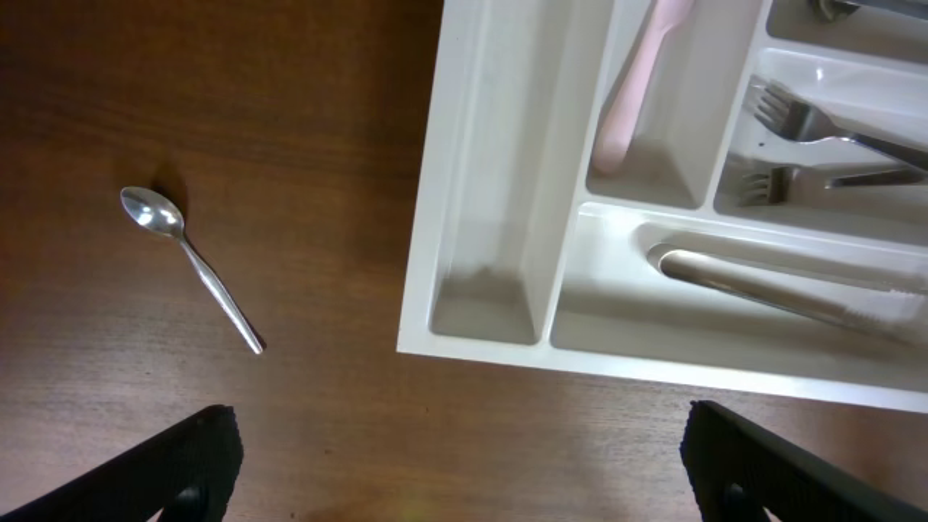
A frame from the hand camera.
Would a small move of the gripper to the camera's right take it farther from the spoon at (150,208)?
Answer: Yes
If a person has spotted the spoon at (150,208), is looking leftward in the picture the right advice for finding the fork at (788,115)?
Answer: No
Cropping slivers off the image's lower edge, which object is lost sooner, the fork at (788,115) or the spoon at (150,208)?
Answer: The spoon
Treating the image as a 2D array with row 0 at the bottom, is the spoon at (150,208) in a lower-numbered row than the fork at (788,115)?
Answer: Yes
